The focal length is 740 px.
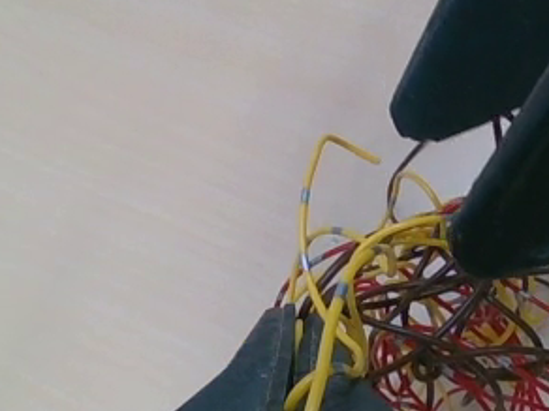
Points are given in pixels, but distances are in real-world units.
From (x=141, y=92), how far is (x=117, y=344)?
0.121 meters

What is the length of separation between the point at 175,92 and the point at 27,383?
0.145m

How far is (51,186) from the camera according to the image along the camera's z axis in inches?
13.77

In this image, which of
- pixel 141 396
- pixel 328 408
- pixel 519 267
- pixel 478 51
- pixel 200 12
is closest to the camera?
pixel 328 408

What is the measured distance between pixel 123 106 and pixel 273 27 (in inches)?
3.15

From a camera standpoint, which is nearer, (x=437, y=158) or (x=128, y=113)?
(x=437, y=158)

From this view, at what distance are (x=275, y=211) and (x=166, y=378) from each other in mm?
82

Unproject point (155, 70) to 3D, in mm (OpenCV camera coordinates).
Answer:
(-56, -64, 359)

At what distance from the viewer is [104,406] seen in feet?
0.985

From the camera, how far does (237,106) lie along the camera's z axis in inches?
13.30

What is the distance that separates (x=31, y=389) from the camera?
0.312 m

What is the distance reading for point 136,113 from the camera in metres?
0.352

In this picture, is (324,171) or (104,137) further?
(104,137)

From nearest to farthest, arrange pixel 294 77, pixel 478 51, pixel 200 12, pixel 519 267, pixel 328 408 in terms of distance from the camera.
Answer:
1. pixel 328 408
2. pixel 519 267
3. pixel 478 51
4. pixel 294 77
5. pixel 200 12

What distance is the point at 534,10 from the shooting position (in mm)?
141

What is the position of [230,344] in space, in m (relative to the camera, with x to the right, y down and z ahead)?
(-0.017, 0.056, 0.295)

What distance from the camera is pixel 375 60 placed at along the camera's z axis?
32.7 centimetres

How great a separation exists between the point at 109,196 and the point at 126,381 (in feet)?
0.281

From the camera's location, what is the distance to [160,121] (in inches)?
13.65

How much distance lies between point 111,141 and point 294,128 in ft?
0.288

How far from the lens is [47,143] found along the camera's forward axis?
1.182 feet

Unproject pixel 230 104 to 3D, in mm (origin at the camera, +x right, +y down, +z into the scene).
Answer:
(-20, -46, 339)

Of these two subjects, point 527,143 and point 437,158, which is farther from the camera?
point 437,158
